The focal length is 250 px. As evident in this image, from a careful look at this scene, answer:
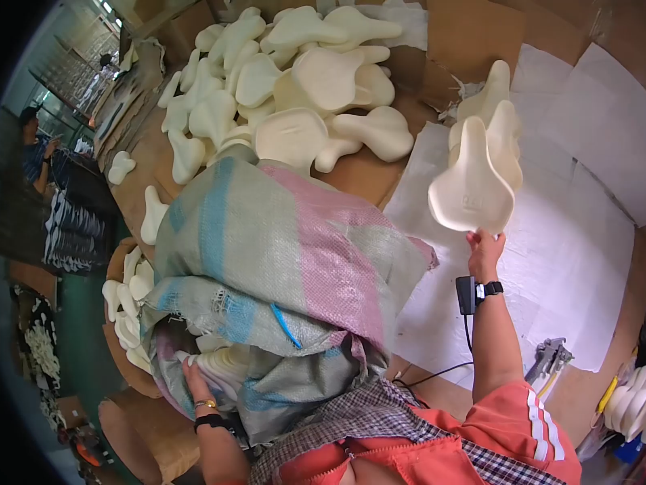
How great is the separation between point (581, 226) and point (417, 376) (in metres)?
0.642

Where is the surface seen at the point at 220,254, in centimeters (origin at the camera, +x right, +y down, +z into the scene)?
(-15.9, 1.9, 36.3)

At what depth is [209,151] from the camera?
2.775 ft

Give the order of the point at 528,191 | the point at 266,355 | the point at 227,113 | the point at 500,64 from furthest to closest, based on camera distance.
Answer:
the point at 227,113
the point at 528,191
the point at 500,64
the point at 266,355

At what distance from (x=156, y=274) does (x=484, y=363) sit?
0.781 meters

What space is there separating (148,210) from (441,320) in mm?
1096

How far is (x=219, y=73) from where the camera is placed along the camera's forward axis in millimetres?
773

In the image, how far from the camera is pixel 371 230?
423 mm

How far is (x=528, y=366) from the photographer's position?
0.408m

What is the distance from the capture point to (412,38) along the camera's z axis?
1.746ft

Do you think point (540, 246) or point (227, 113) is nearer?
point (540, 246)

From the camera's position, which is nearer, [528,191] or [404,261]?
[404,261]

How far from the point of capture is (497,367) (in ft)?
0.891

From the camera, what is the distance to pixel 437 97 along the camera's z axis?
2.168ft

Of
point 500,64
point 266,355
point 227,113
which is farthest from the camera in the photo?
point 227,113

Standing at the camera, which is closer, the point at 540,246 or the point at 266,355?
the point at 266,355

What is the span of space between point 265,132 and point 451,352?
0.688 m

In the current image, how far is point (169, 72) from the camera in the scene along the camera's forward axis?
105.0 cm

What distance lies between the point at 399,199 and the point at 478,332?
38.1cm

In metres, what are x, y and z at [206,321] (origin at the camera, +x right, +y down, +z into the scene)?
(-0.176, 0.116, 0.328)

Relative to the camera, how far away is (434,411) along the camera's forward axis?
247 millimetres

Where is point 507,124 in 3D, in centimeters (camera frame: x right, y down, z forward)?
(41.9, -27.7, 41.0)

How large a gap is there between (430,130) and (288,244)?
21.41 inches
